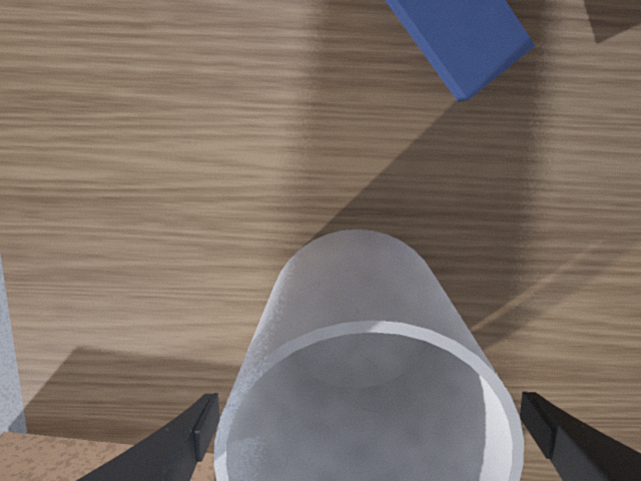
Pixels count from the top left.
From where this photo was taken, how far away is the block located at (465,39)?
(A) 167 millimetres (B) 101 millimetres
A
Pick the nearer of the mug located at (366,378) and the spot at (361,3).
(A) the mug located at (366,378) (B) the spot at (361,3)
B
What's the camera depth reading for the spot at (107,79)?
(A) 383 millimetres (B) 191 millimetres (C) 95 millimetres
B
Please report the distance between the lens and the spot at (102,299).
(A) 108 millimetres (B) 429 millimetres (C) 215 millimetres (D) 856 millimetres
C
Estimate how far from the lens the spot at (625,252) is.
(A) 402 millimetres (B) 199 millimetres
B
